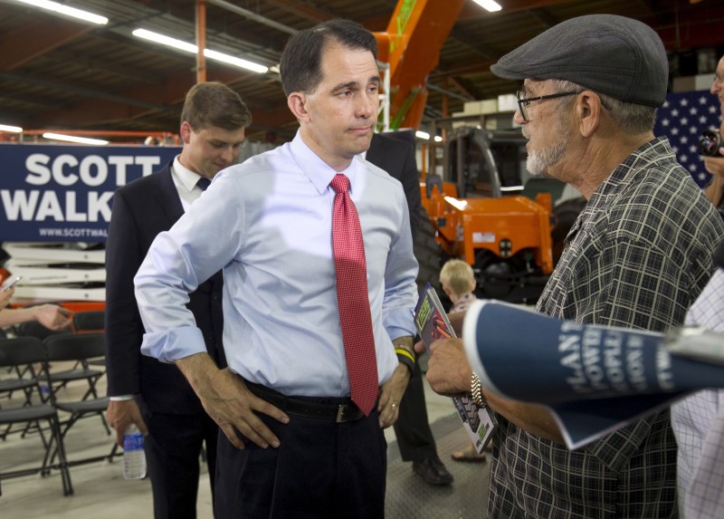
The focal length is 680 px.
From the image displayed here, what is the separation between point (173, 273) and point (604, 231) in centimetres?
93

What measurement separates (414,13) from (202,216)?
561cm

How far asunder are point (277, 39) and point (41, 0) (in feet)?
18.9

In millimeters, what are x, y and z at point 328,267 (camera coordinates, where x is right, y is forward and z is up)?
(-78, 1567, -19)

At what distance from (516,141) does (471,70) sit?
9.68m

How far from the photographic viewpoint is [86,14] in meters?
11.0

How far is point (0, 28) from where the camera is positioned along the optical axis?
1366cm

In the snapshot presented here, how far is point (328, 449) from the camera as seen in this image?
1.54 metres

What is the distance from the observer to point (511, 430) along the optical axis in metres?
1.36

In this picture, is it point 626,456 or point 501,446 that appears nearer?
point 626,456

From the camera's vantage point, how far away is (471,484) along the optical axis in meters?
3.85

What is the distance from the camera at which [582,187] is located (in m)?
1.40

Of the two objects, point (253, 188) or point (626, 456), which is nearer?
point (626, 456)

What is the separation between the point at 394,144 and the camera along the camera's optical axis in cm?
279

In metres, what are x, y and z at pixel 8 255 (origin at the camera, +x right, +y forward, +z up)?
(-3.26, 6.29, 0.03)

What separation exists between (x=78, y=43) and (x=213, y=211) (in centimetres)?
1527

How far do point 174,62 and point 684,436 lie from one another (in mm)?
17680

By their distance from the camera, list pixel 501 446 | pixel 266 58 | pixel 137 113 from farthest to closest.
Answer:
pixel 137 113
pixel 266 58
pixel 501 446

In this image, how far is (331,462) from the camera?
154cm

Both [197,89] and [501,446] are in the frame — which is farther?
[197,89]

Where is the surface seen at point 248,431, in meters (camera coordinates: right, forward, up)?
(-0.25, 1.49, -0.38)

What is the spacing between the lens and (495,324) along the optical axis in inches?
22.0

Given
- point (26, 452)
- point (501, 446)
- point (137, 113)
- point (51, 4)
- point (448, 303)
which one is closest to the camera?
point (501, 446)
